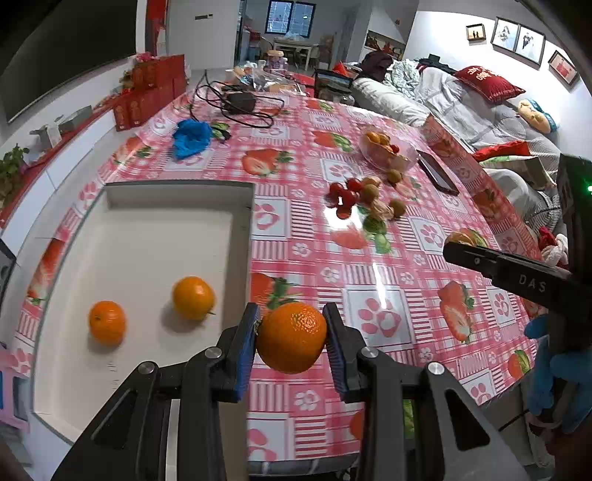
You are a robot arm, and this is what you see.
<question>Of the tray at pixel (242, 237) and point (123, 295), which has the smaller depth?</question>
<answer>point (123, 295)</answer>
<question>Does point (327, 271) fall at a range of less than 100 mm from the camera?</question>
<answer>No</answer>
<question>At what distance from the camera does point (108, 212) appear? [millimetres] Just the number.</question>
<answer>229</answer>
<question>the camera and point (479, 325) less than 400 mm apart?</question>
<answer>Yes</answer>
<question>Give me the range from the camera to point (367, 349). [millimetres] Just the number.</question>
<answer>79</answer>
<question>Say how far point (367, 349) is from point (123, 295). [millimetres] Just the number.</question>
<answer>214</answer>
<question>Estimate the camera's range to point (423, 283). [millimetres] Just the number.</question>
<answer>239</answer>
